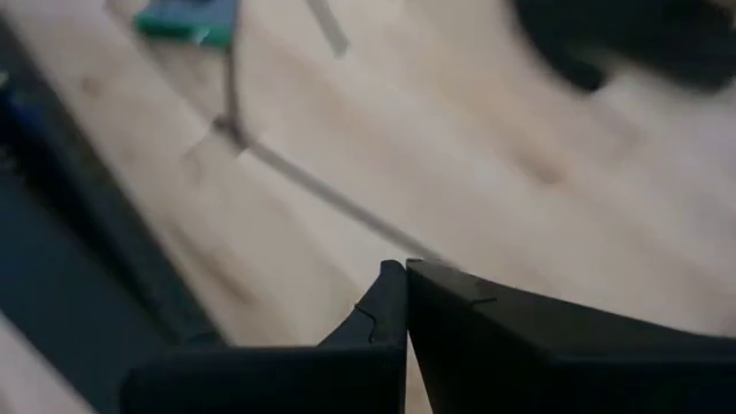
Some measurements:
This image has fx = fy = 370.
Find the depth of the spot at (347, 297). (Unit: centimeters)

Looks like 25.1 centimeters.

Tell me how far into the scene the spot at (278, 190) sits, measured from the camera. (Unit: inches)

The camera is 10.7 inches from the spot at (278, 190).

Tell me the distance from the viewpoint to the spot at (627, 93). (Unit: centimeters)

About 27.3 centimeters from the camera.

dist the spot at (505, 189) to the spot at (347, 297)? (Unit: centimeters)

My estimate is 13.3 centimeters.

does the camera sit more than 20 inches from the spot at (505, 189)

nope

